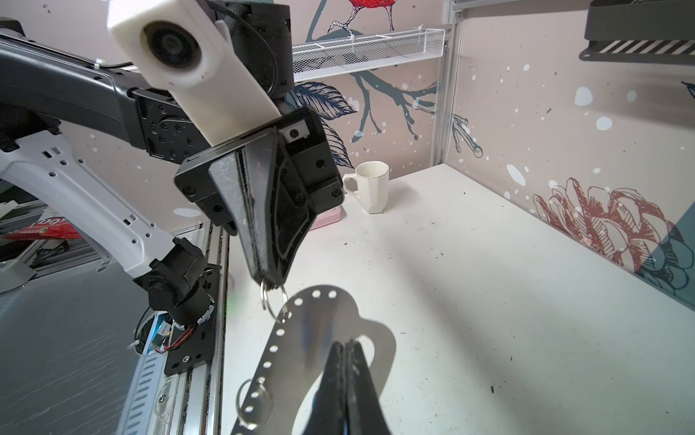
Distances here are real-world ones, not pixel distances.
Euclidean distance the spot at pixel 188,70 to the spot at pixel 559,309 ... 55.3 cm.
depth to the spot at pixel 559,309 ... 40.1 cm.
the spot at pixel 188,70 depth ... 11.4 cm.
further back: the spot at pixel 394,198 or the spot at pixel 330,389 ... The spot at pixel 394,198.
